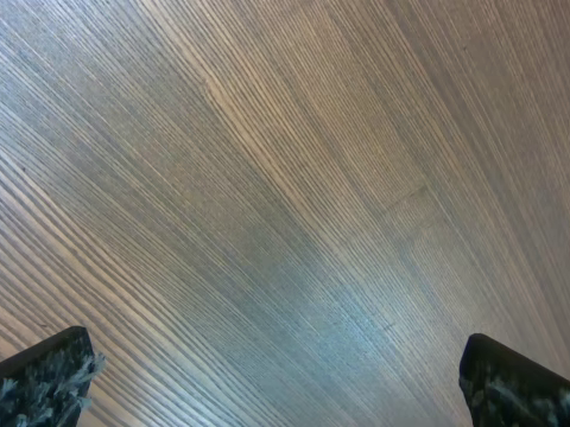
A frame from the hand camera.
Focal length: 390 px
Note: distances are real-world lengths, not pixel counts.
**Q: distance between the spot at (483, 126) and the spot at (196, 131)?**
~0.23 m

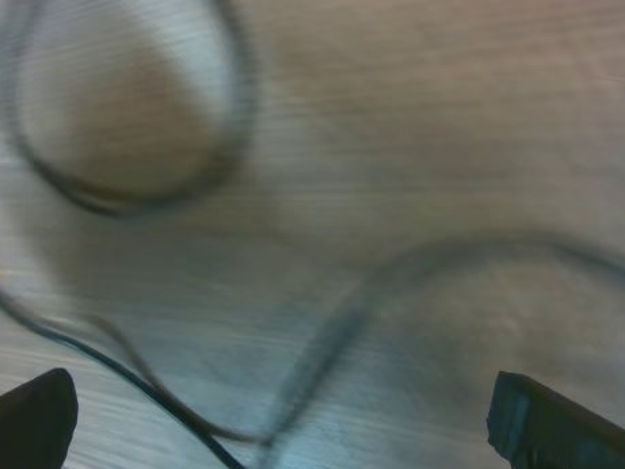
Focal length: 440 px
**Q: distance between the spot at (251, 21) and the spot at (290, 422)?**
~0.13 m

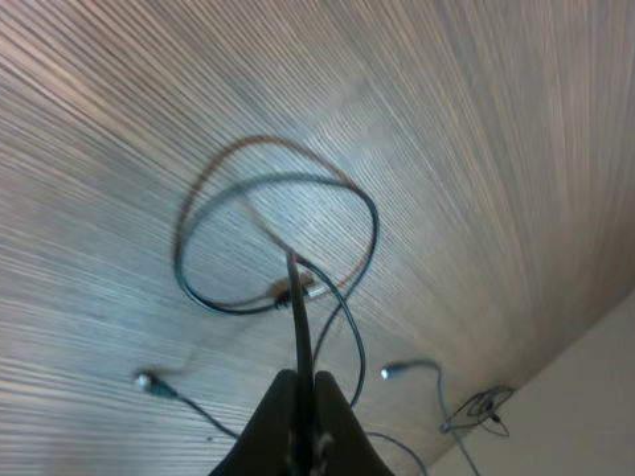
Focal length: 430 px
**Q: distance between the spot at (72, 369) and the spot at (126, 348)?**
~0.03 m

